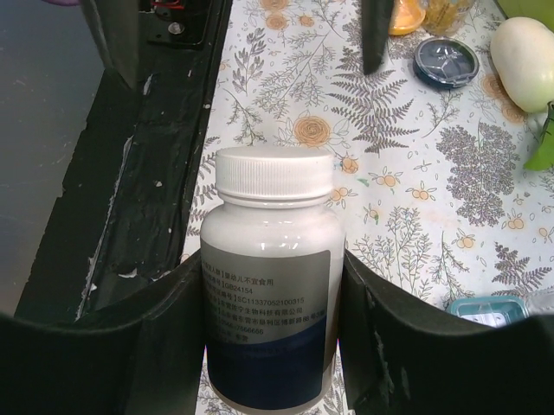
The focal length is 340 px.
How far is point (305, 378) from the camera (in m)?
0.111
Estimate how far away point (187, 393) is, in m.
0.102
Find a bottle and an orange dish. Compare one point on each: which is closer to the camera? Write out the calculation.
Bottle: pixel (274, 176), depth ~ 9.6 cm
Orange dish: pixel (405, 15), depth ~ 42.6 cm
Comparison: 9.6 < 42.6
Closer to the camera: bottle
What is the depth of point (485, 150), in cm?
36.8
